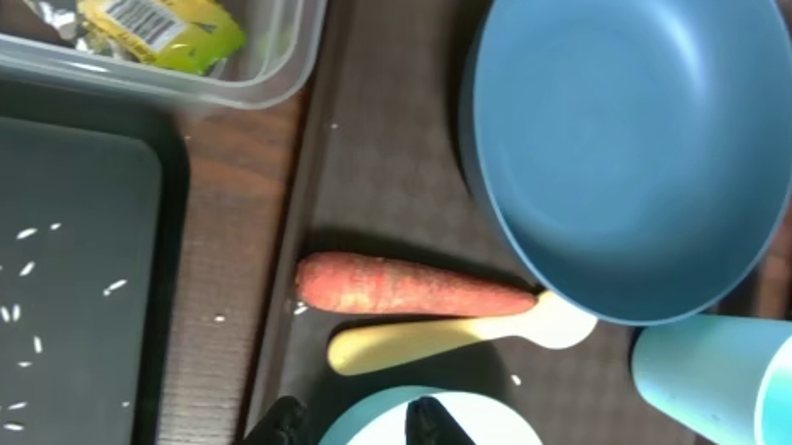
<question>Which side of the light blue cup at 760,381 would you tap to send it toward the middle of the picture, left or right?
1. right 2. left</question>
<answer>1. right</answer>
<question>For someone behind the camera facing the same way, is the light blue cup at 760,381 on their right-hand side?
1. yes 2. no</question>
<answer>1. yes</answer>
